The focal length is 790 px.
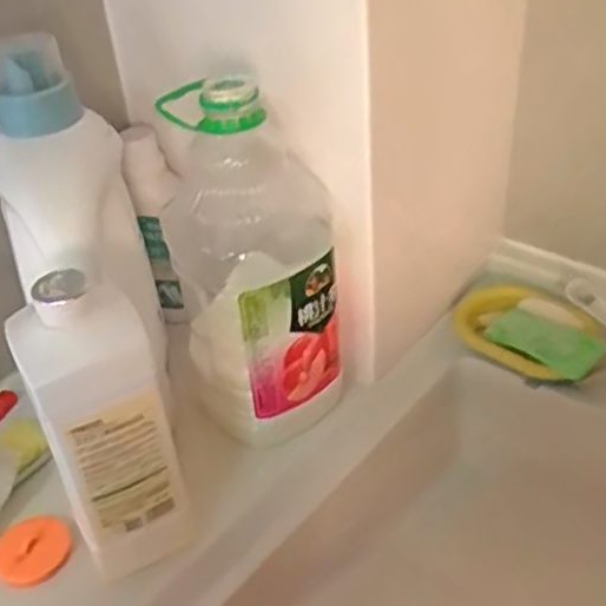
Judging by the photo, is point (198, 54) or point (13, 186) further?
point (198, 54)

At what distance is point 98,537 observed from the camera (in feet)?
1.78

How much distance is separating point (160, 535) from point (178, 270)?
0.676 feet

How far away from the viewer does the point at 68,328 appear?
18.38 inches

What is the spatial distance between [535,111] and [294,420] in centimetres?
36.4

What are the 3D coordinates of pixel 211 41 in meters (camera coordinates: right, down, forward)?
(-0.081, -0.233, 0.701)

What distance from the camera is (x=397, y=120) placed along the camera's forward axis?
1.906ft

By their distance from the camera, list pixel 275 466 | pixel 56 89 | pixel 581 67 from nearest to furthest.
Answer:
pixel 56 89 → pixel 275 466 → pixel 581 67

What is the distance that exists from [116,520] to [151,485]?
0.116 feet

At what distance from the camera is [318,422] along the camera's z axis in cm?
67.7

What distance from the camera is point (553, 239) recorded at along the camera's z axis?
78.1 cm

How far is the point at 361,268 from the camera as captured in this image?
0.64m

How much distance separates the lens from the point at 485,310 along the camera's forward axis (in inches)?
29.81

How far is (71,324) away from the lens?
18.35 inches

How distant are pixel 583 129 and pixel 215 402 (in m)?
0.42

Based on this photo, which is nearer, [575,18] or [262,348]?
[262,348]

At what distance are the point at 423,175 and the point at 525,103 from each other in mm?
145

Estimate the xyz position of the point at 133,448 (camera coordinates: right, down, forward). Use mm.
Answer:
(-110, 95, 509)

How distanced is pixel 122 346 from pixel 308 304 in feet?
0.58

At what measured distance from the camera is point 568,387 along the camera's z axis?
0.70 meters

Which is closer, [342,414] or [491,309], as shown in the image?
[342,414]

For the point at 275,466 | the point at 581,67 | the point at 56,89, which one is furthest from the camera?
the point at 581,67

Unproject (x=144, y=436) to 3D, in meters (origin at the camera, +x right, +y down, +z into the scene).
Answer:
(-0.103, 0.087, 0.508)
